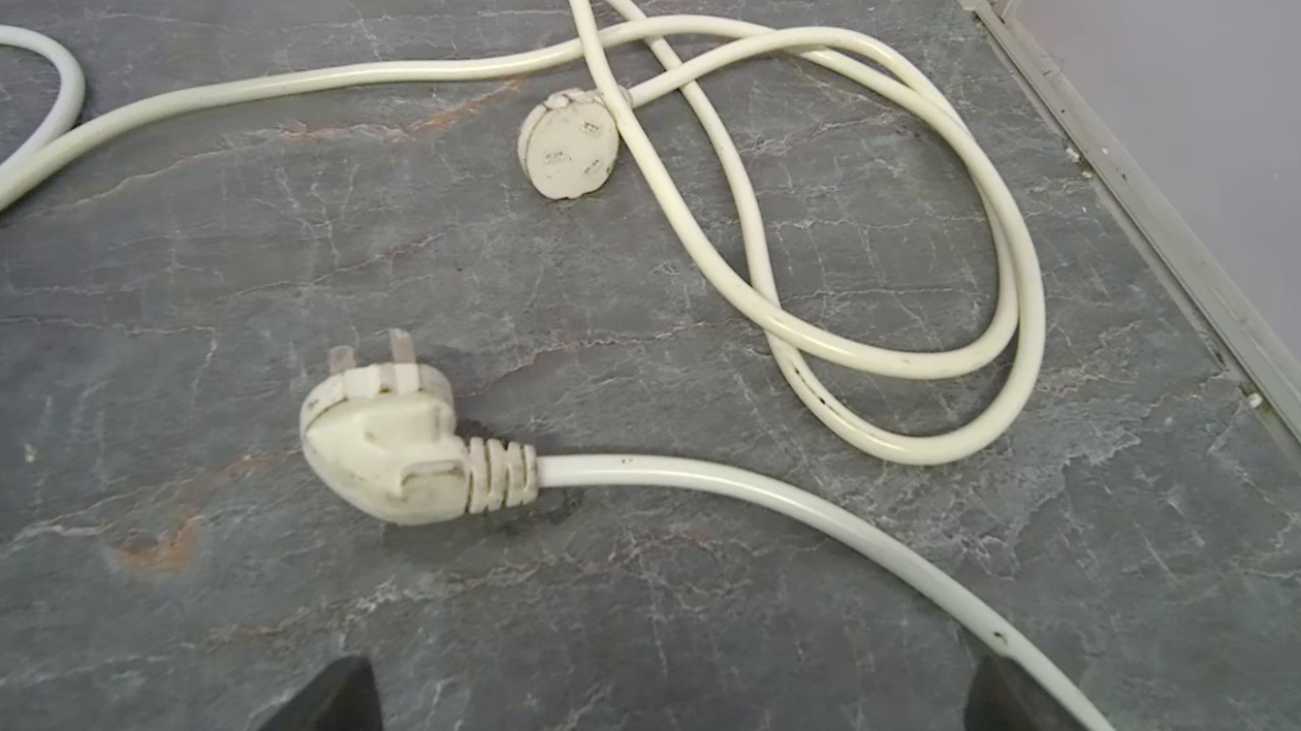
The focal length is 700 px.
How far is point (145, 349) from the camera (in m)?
0.198
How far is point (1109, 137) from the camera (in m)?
0.365
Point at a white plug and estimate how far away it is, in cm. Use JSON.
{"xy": [387, 450], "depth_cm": 15.7}
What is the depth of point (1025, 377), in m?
0.204
